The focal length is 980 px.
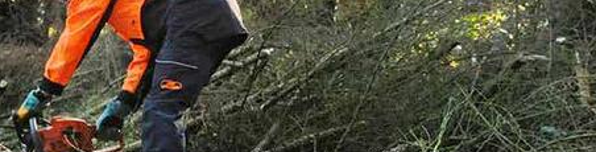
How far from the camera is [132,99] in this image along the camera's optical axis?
4.01m

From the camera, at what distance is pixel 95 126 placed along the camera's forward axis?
3.91m

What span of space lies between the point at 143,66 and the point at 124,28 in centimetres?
19

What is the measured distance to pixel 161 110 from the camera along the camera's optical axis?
12.4 feet

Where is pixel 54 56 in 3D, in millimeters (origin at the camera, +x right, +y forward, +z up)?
(-967, 3815, 78)

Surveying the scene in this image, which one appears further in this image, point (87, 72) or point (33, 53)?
point (33, 53)

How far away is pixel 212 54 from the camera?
3.97m

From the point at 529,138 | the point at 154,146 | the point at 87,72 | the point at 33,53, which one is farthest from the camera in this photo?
the point at 33,53

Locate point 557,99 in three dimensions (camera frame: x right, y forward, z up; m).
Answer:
(1.19, 4.65, -0.11)

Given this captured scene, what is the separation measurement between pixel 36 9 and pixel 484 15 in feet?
24.8

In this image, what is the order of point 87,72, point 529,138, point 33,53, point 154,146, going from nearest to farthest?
1. point 154,146
2. point 529,138
3. point 87,72
4. point 33,53

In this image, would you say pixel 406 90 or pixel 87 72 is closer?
pixel 406 90

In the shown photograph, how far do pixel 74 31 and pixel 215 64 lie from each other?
60cm

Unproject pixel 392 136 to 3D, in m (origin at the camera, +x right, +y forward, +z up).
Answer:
(0.43, 4.60, -0.28)

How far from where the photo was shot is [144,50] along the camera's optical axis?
13.5 ft

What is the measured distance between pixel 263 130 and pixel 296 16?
1159 millimetres

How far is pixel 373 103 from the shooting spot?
4743 mm

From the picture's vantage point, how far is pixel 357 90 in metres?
4.81

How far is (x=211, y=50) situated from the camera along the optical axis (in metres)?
3.96

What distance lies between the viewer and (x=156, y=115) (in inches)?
148

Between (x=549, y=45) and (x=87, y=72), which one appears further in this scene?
(x=87, y=72)

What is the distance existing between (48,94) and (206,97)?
1.47 meters

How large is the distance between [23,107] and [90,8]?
1.55ft
